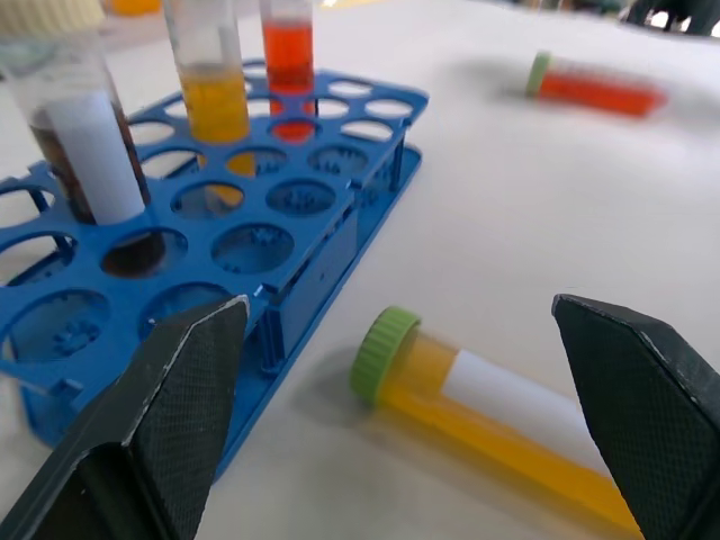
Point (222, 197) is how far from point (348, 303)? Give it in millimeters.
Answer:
It comes to 74 mm.
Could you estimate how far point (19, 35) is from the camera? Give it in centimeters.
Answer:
Point (19, 35) sits about 12.0 cm away.
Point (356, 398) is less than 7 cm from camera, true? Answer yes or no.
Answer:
No
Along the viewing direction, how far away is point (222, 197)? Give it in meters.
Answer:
0.200 m or so.
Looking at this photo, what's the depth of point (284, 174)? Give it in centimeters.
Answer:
Roughly 20.1 cm.
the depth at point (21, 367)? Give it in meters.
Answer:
Depth: 0.119 m.
